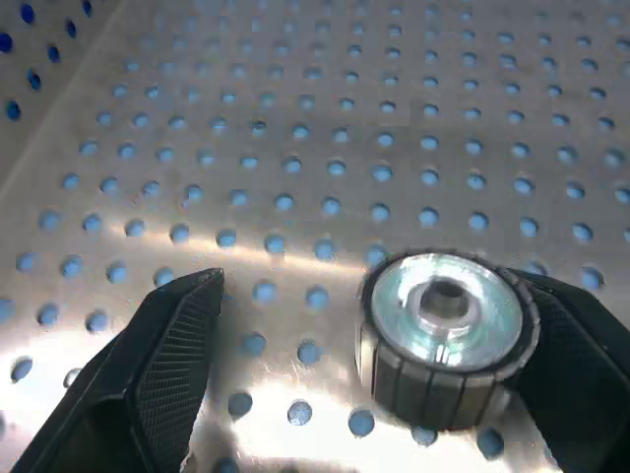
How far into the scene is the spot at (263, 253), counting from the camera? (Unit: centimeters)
It's 11.5 cm away.
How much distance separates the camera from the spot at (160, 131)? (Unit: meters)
0.144 m or so.
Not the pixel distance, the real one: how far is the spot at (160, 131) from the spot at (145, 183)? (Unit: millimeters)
roughly 24 mm
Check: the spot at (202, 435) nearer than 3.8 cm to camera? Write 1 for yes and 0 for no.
0
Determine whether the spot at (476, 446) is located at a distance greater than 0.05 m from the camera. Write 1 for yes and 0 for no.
1
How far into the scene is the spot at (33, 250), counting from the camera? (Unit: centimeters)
11.9 cm, roughly.
